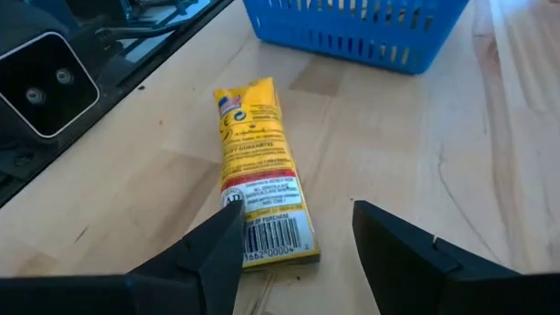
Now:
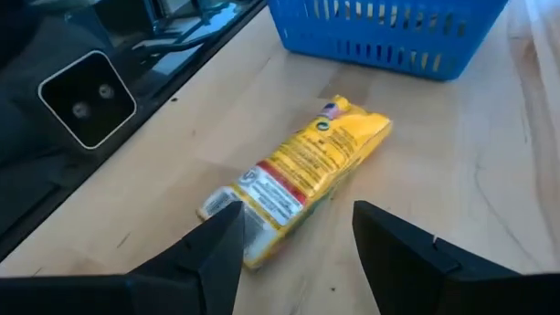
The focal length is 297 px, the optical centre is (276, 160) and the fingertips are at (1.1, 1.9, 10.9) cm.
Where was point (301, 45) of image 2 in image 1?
[273, 34]
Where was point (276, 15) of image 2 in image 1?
[249, 4]
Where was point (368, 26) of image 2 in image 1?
[340, 18]
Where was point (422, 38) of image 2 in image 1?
[391, 32]
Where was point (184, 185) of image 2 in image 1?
[149, 176]
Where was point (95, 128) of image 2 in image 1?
[52, 115]
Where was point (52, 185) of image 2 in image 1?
[3, 176]
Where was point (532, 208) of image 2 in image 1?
[488, 198]
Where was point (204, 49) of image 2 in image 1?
[174, 37]
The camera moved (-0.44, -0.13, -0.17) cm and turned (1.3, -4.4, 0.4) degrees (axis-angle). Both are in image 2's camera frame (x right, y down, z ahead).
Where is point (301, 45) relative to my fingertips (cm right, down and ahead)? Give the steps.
Match in image 1: (273, 34)
Lens distortion: small
Without the rotation = (273, 34) rotated by (-1.3, 4.4, -0.4) degrees = (295, 42)
Disparity in x = 295 - 301 = -6 px, too small to triangulate
Estimated depth ≈ 22.1 cm
Right of the camera = (x - centre x) × depth / focal length = (301 - 276) × 22.1 / 297 = 1.9 cm
Down from the camera = (y - centre y) × depth / focal length = (45 - 160) × 22.1 / 297 = -8.6 cm
From the fingertips = (right, down, depth) - fingertips = (1.9, -8.6, 22.1) - (1.1, 1.9, 10.9) = (0.8, -10.5, 11.2) cm
Is that point where the fingertips would close? no
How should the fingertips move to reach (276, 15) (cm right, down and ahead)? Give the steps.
Match in image 1: (249, 4)
Lens distortion: small
Without the rotation = (249, 4) rotated by (-1.3, 4.4, -0.4) degrees = (271, 13)
Disparity in x = 271 - 276 = -5 px, too small to triangulate
Estimated depth ≈ 21.1 cm
Right of the camera = (x - centre x) × depth / focal length = (276 - 276) × 21.1 / 297 = 0.0 cm
Down from the camera = (y - centre y) × depth / focal length = (15 - 160) × 21.1 / 297 = -10.3 cm
From the fingertips = (right, down, depth) - fingertips = (0.0, -10.3, 21.1) - (1.1, 1.9, 10.9) = (-1.1, -12.2, 10.2) cm
Is that point where the fingertips would close? no
